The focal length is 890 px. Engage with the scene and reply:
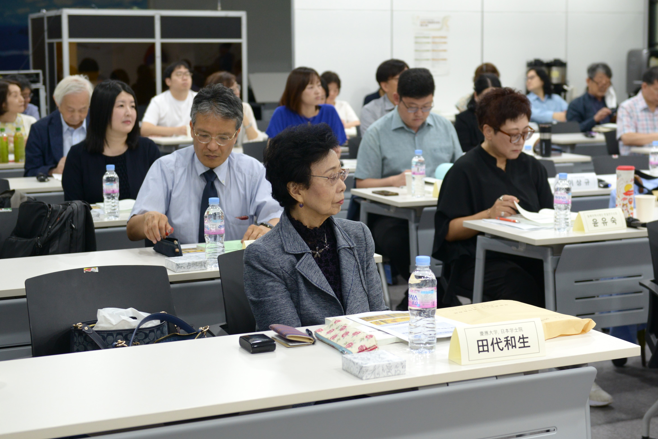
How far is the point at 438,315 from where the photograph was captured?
8.22 feet

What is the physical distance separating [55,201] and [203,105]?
2147 millimetres

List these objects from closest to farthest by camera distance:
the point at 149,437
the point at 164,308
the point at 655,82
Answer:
the point at 149,437 → the point at 164,308 → the point at 655,82

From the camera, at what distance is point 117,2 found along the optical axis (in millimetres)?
17533

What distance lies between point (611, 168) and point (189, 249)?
3.33 m

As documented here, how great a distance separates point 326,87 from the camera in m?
9.03

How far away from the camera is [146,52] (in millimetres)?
11480

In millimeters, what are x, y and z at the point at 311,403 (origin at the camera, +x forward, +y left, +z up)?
(2080, 40, -427)

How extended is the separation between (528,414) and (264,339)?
0.69 metres

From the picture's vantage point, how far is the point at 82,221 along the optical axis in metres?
3.84

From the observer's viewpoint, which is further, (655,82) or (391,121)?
(655,82)

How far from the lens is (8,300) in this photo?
3.13 m

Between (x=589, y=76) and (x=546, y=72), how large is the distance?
76 centimetres

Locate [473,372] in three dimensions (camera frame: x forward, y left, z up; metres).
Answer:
(2.07, -0.34, -0.36)

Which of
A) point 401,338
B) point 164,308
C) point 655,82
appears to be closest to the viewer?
point 401,338

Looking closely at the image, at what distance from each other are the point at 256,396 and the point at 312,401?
0.42 feet

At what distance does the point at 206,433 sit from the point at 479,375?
0.65 m

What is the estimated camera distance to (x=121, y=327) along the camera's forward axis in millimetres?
2589

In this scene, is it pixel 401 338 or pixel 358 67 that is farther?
pixel 358 67

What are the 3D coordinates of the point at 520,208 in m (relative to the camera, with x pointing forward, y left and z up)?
(4.03, -0.88, 0.05)

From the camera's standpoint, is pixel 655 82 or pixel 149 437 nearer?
pixel 149 437

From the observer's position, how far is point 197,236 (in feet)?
12.5

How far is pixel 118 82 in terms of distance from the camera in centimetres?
453
